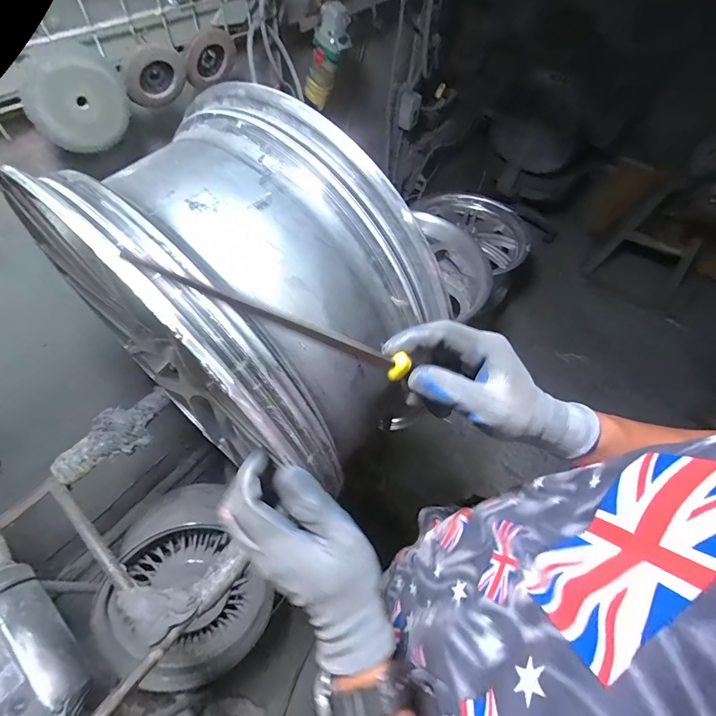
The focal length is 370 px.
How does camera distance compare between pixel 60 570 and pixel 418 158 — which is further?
pixel 418 158

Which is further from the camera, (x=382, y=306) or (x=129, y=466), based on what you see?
(x=129, y=466)

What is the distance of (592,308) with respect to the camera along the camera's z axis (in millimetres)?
1650

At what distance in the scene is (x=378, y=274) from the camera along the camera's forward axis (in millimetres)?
356

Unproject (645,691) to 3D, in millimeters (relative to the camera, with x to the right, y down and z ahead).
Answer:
(108, 125, 155)

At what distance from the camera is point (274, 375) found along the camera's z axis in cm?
28.6

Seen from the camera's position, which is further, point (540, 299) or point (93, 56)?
point (540, 299)

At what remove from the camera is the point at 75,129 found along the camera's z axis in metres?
0.464

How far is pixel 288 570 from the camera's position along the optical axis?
0.907 feet

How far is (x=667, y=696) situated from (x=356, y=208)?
343 millimetres

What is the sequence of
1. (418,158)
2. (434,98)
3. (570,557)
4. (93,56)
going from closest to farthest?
(570,557), (93,56), (434,98), (418,158)

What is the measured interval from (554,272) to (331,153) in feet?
5.249

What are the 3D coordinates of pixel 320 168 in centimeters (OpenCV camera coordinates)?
(-3.6, -17.6, 33.0)

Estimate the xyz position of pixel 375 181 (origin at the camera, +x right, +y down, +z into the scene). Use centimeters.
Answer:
(1.6, -16.5, 33.2)

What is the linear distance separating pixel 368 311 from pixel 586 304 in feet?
5.376

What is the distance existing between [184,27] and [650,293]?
1.808m

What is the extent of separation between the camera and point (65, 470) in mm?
592

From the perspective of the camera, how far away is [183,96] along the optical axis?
597 mm

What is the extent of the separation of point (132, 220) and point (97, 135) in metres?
0.362

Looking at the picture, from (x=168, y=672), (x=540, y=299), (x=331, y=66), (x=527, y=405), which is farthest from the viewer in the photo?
(x=540, y=299)

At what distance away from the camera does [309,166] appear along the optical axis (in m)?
0.330

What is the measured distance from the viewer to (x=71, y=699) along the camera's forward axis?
1.480 feet

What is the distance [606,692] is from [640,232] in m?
1.885
